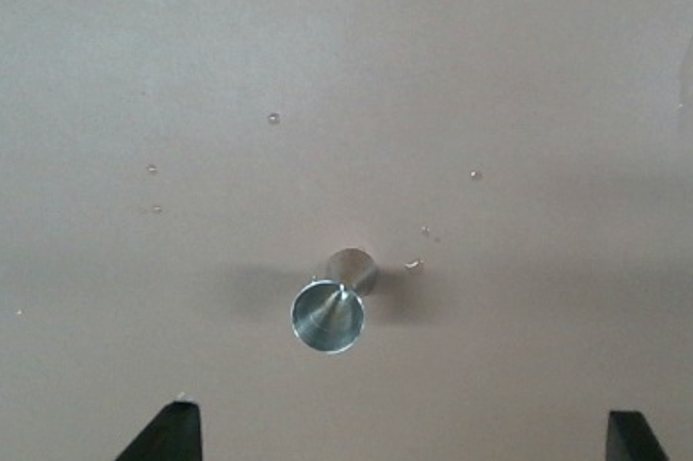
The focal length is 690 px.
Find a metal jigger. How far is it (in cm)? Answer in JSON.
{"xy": [327, 309], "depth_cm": 45.1}
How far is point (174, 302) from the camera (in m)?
0.557
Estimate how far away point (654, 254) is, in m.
0.562
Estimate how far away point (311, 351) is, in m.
0.564
